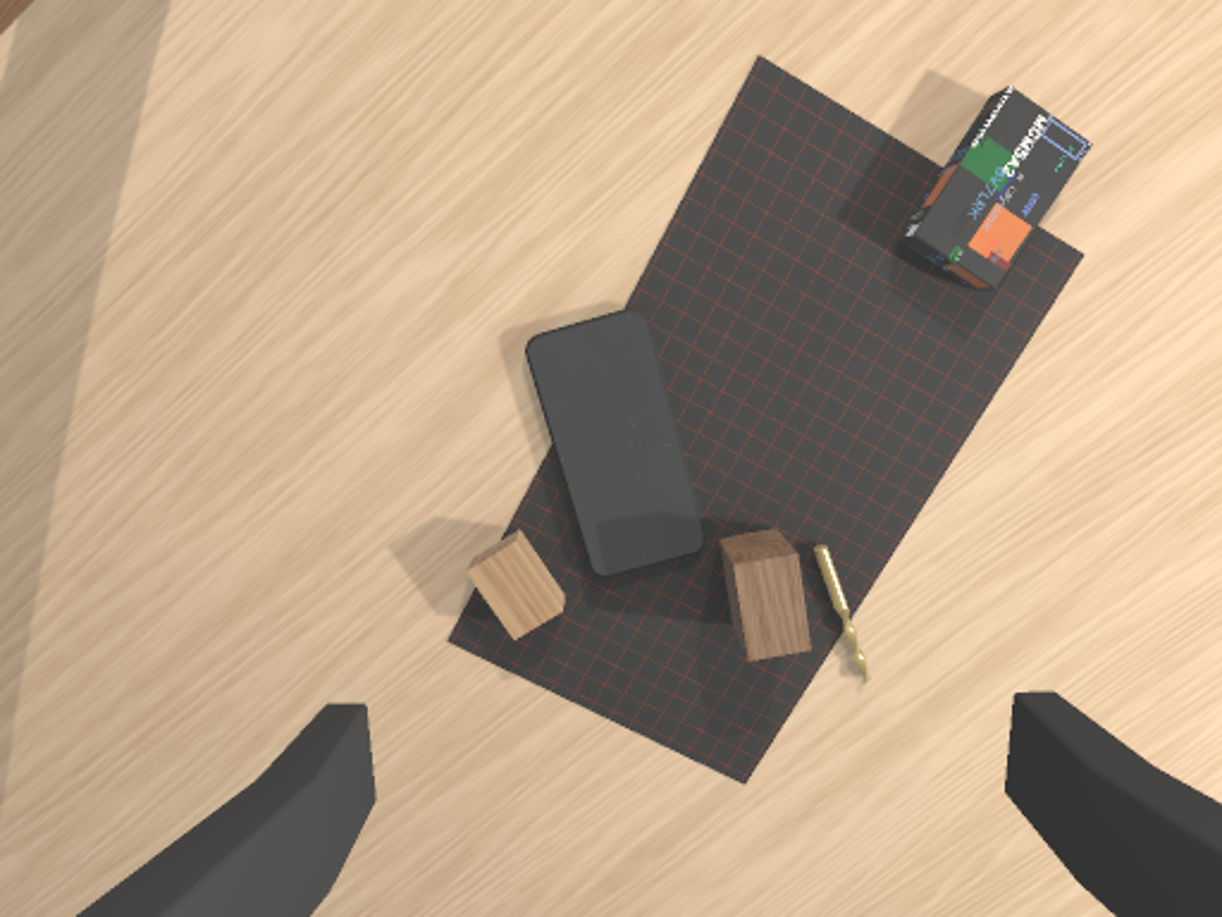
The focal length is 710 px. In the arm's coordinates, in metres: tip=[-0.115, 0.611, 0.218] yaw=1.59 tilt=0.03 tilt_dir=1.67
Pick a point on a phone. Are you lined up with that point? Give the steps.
Phone: at (616, 442)
Spot straight below the gripper: (625, 448)
Gap right in the picture ≈ -0.004 m
Gap up in the picture ≈ 0.003 m
Picture right, in the arm's axes = (cos(yaw), sin(yaw)) = (cos(1.59), sin(1.59)) = (-0.019, 1.000)
Picture up, in the arm's axes = (-sin(yaw), cos(yaw)) = (-1.000, -0.019)
Move = gap right × picture right + gap up × picture up = -0.004 × (-0.019, 1.000) + 0.003 × (-1.000, -0.019) = (-0.003, -0.004) m
Target = tip + move = (-0.115, 0.611) + (-0.003, -0.004) = (-0.118, 0.607) m
Distance to move = √((-0.003)² + (-0.004)²) = 0.005 m
Lined up (within 0.02 m)? 0.005 < 0.02, so yes
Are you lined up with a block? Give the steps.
Block: at (516, 583)
Spot straight below the gripper: (625, 448)
Gap right in the picture ≈ -0.062 m
Gap up in the picture ≈ -0.072 m
Picture right, in the arm's axes = (cos(yaw), sin(yaw)) = (cos(1.59), sin(1.59)) = (-0.019, 1.000)
Picture up, in the arm's axes = (-sin(yaw), cos(yaw)) = (-1.000, -0.019)
Move = gap right × picture right + gap up × picture up = -0.062 × (-0.019, 1.000) + (-0.072) × (-1.000, -0.019) = (0.073, -0.061) m
Target = tip + move = (-0.115, 0.611) + (0.073, -0.061) = (-0.042, 0.550) m
Distance to move = √(0.073² + (-0.061)²) = 0.095 m
Lined up (within 0.02 m)? 0.095 ≥ 0.02, so no
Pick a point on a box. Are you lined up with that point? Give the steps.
Box: at (994, 189)
Spot straight below the gripper: (625, 448)
Gap right in the picture ≈ 0.191 m
Gap up in the picture ≈ 0.130 m
Picture right, in the arm's axes = (cos(yaw), sin(yaw)) = (cos(1.59), sin(1.59)) = (-0.019, 1.000)
Picture up, in the arm's axes = (-sin(yaw), cos(yaw)) = (-1.000, -0.019)
Move = gap right × picture right + gap up × picture up = 0.191 × (-0.019, 1.000) + 0.130 × (-1.000, -0.019) = (-0.134, 0.189) m
Target = tip + move = (-0.115, 0.611) + (-0.134, 0.189) = (-0.249, 0.800) m
Distance to move = √((-0.134)² + 0.189²) = 0.232 m
Lined up (within 0.02 m)? 0.232 ≥ 0.02, so no
